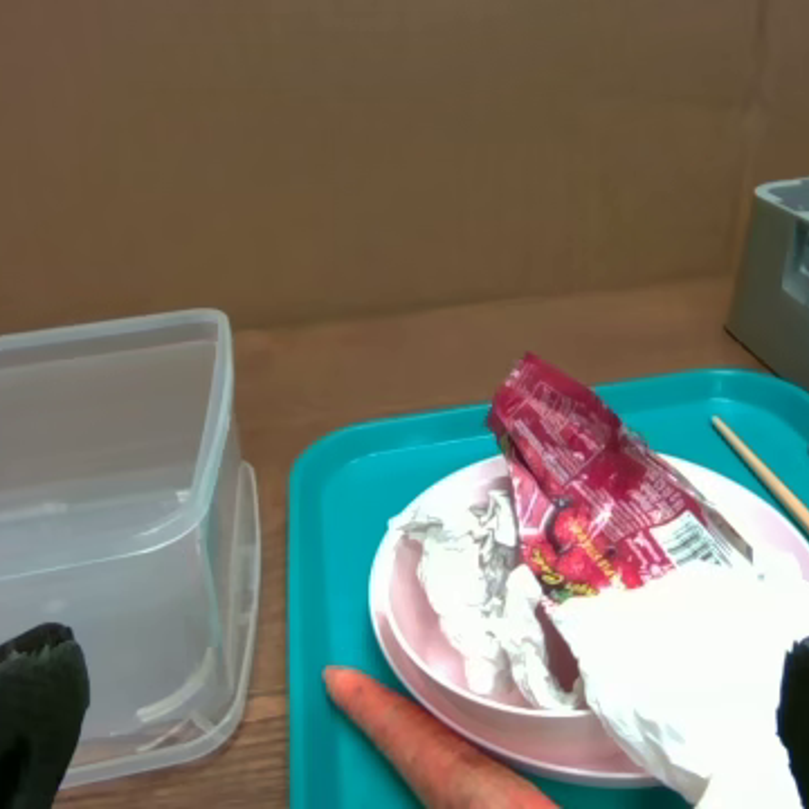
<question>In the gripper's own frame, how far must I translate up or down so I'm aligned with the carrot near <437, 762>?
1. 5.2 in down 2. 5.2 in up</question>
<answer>1. 5.2 in down</answer>
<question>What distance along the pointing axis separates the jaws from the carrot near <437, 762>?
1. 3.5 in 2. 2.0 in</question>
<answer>1. 3.5 in</answer>
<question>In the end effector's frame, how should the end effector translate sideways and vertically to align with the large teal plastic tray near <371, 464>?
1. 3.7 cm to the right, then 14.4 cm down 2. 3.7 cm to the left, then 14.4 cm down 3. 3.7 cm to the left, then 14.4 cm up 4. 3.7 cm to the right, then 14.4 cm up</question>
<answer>2. 3.7 cm to the left, then 14.4 cm down</answer>
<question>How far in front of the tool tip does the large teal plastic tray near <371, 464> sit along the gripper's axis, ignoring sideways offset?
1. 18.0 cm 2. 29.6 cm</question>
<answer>2. 29.6 cm</answer>
